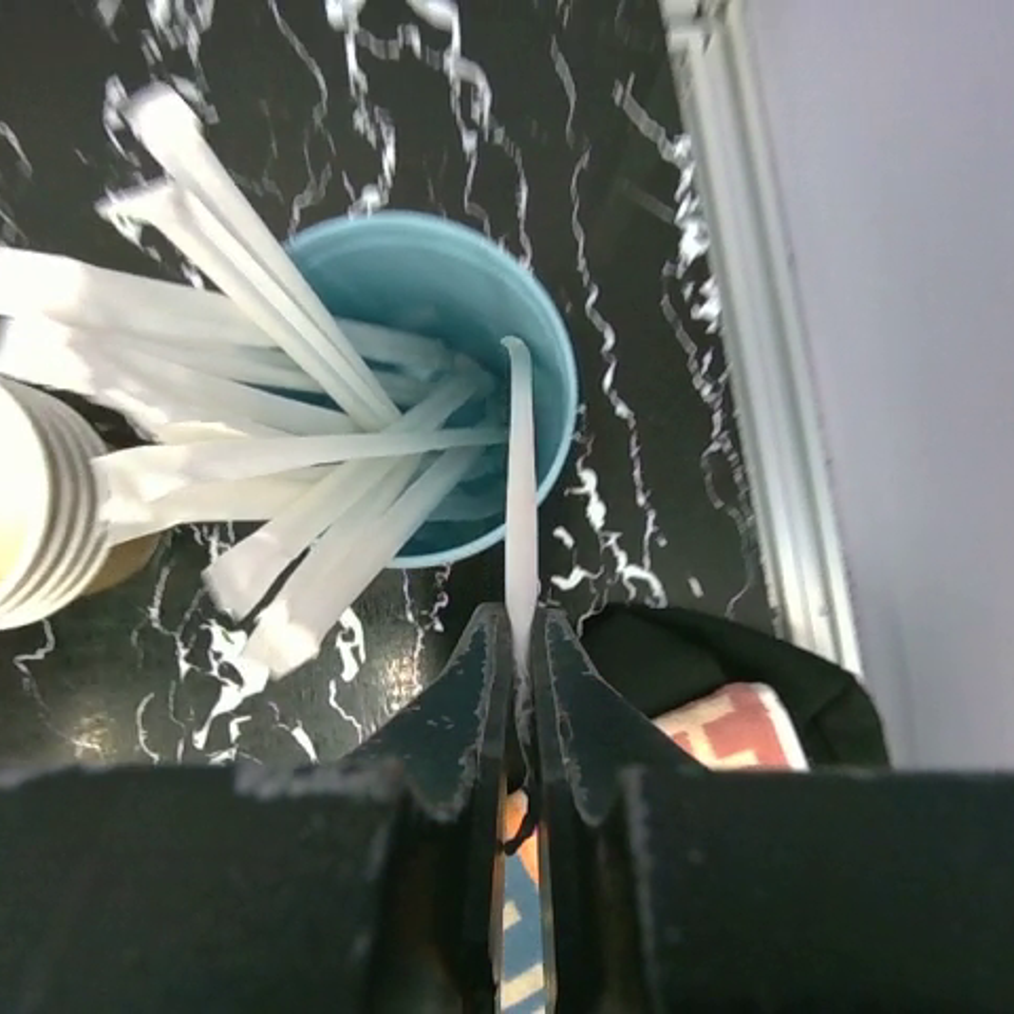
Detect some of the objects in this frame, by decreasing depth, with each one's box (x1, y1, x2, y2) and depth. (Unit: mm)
1. black fabric bag: [583, 604, 889, 767], 373 mm
2. blue cup: [287, 211, 579, 568], 288 mm

